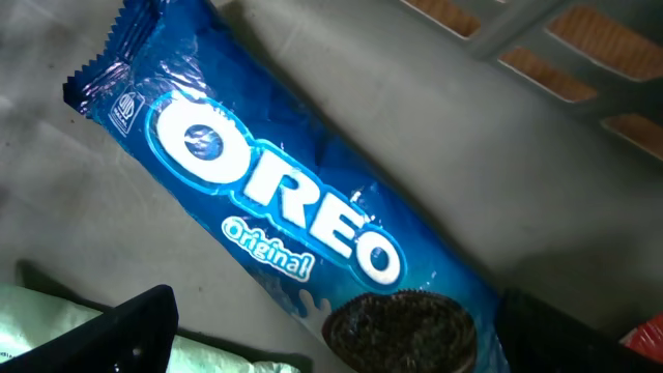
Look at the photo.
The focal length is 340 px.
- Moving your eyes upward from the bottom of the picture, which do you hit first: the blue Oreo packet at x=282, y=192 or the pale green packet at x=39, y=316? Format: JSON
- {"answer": "the pale green packet"}
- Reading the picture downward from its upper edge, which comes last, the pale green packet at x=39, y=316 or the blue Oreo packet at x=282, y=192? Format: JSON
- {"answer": "the pale green packet"}
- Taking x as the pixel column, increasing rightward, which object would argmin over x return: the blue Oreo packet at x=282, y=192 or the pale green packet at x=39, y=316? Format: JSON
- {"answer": "the pale green packet"}
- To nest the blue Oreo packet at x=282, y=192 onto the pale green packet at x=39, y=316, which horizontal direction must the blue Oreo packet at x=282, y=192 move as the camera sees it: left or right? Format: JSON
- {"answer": "left"}
